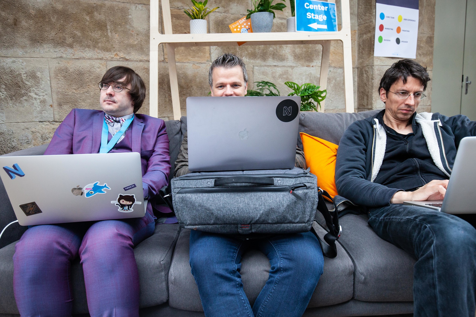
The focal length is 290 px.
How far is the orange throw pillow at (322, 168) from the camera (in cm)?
147.0
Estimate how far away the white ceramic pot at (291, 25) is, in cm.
186.8
